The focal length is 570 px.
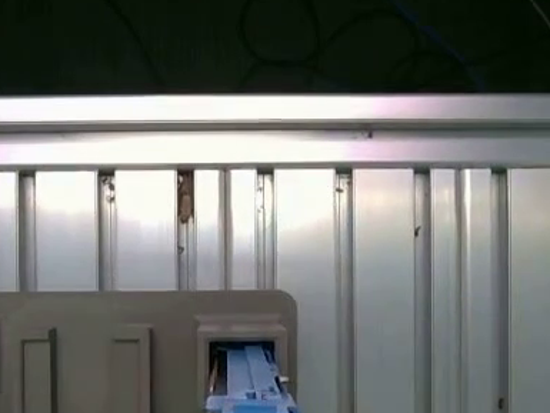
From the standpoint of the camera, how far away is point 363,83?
1.17 m

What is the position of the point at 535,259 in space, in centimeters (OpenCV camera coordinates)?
(13.3, 2.8, 29.9)

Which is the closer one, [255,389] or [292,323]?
[255,389]

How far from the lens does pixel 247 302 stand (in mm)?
277

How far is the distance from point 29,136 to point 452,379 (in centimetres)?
24.9

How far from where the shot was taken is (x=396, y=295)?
291 mm

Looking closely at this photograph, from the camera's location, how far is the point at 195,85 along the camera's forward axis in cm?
114.2

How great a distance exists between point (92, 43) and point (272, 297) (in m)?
1.00

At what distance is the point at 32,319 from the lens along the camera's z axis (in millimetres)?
264

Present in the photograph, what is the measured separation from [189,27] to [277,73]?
0.20 m

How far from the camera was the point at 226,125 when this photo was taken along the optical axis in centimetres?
29.2

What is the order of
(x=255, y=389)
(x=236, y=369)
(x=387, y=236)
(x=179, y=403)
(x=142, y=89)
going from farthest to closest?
1. (x=142, y=89)
2. (x=387, y=236)
3. (x=179, y=403)
4. (x=236, y=369)
5. (x=255, y=389)

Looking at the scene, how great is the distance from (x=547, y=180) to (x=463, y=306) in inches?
3.06

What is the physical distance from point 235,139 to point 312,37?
929mm

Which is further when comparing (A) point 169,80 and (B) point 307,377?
(A) point 169,80

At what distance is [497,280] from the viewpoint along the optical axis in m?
0.30

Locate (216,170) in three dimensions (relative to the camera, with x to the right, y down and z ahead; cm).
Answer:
(-3.0, -1.8, 28.9)

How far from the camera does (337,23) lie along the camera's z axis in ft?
3.85

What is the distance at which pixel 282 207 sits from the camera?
0.29m

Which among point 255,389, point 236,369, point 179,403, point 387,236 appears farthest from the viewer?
point 387,236

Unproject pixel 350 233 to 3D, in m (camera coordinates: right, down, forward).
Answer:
(0.038, 0.014, 0.294)

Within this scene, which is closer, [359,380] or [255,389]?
[255,389]

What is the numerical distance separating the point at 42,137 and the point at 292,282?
146 millimetres
